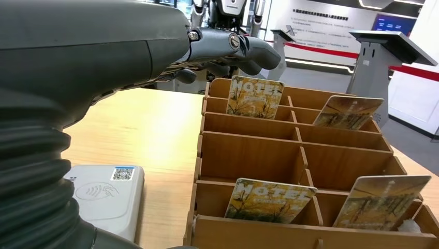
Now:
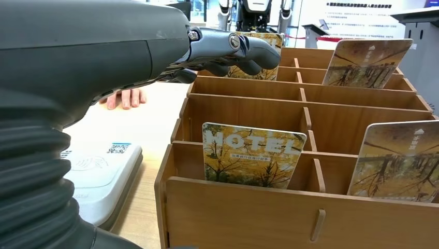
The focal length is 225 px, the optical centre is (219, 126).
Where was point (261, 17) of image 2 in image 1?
[234, 20]
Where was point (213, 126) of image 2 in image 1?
[246, 181]
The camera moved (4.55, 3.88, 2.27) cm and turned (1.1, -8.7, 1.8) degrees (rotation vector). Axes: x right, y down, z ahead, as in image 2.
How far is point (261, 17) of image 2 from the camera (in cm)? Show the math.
In image 1: (234, 20)
Lens distortion: small
Without the rotation = (234, 20) rotated by (-1.1, 8.7, -1.8) degrees = (265, 22)
Shift in y = 22 - 17 = 5 px, too small to triangulate
Depth: about 228.1 cm
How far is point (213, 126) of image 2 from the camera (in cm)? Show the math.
In image 1: (246, 181)
Lens distortion: small
Without the rotation = (246, 181) rotated by (-1.1, 8.7, -1.8) degrees = (284, 186)
Shift in x = 284 - 213 = 71 px
Pixels from centre = 284 - 219 = 65 px
Depth = (focal length * move right - pixels from centre * move ahead) / shift = (225 * 4.55 - 65 * 2.27) / 71 = (1023.75 - 147.55) / 71 = 876.2 / 71 = 12.3 cm
